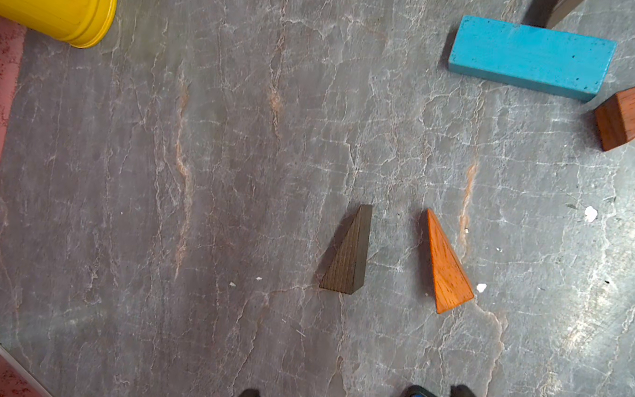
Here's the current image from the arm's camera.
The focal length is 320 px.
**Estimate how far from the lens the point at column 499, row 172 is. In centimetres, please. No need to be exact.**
20 centimetres.

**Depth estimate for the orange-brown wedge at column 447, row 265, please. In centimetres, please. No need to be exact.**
19 centimetres.

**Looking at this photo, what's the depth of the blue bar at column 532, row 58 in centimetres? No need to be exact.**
19 centimetres.

